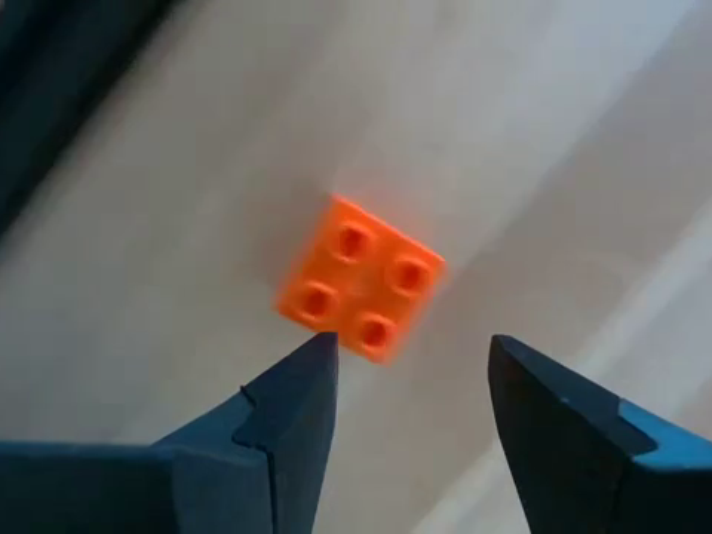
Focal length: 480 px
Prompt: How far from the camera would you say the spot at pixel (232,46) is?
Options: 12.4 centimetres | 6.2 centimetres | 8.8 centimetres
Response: 12.4 centimetres

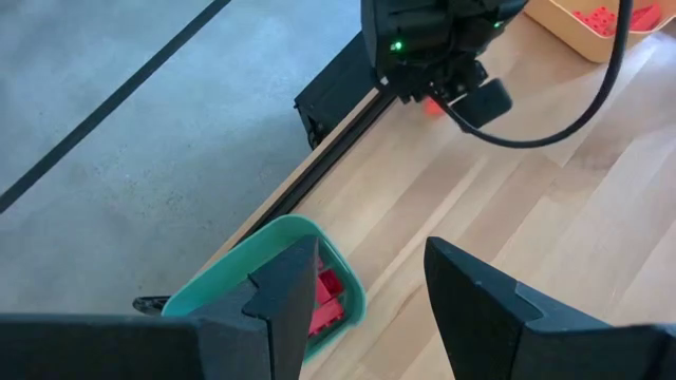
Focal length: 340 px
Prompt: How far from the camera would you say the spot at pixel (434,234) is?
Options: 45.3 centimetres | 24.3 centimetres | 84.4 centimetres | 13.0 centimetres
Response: 45.3 centimetres

